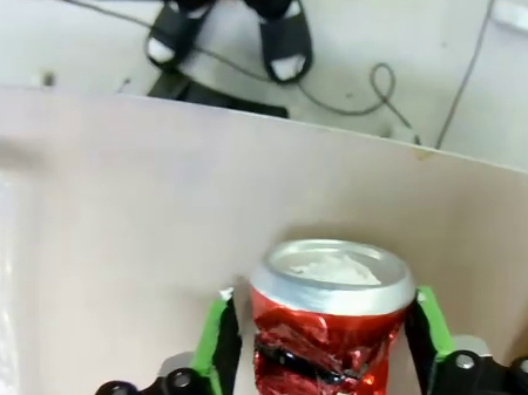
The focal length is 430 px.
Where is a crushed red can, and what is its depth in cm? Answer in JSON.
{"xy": [332, 299], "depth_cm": 11.5}
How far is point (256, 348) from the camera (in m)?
0.127
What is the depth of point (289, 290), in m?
0.118
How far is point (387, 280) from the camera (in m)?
0.122
